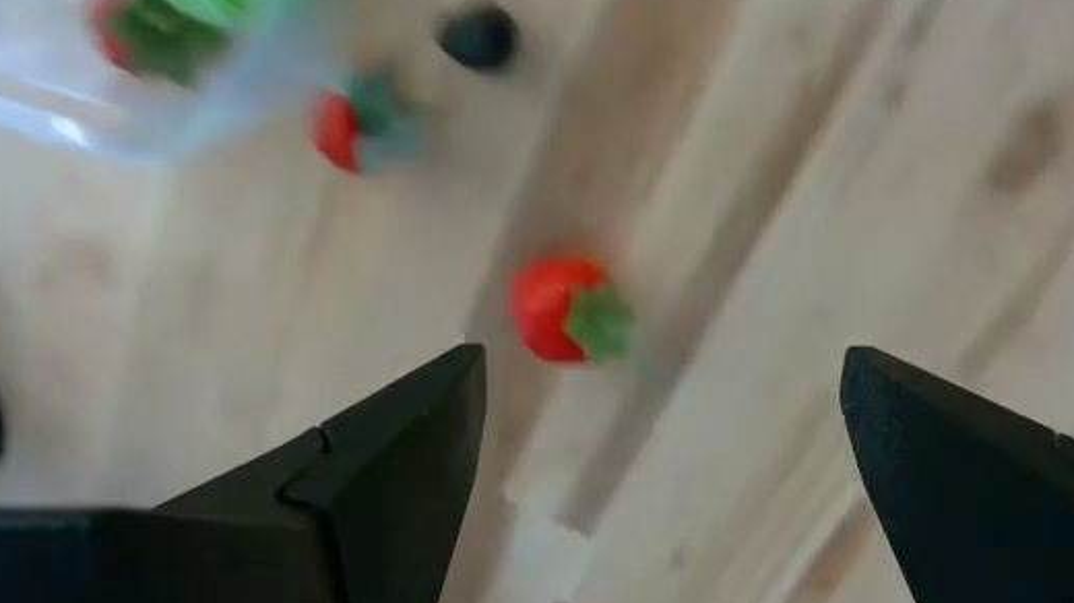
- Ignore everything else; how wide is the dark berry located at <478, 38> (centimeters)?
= 2.3
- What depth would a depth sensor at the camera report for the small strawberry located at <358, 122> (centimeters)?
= 22.5
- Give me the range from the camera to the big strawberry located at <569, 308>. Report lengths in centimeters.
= 22.8
